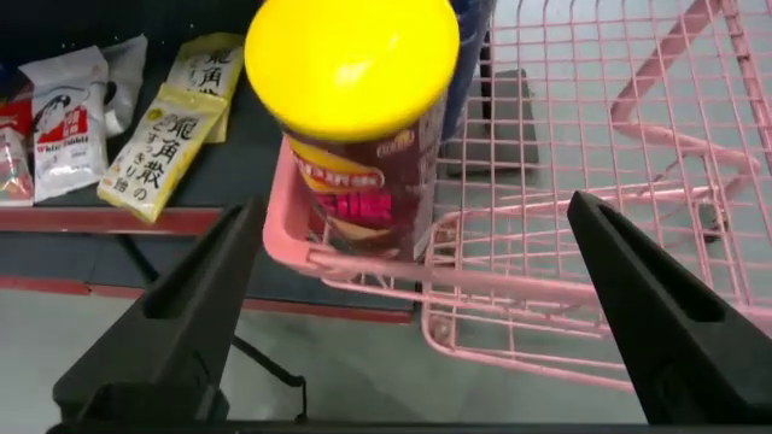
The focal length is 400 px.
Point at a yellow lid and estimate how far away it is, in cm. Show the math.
Pixel: (350, 59)
Endpoints: (246, 70), (452, 70)
Size in pixels = 452 − 246 = 206 px
Actual size ≈ 6.1 cm
Distance = focal length × actual size ÷ size in pixels = 400 × 6.1 ÷ 206 = 11.8 cm
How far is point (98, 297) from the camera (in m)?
1.059
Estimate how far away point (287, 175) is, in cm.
21.5
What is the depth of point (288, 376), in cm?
86.3
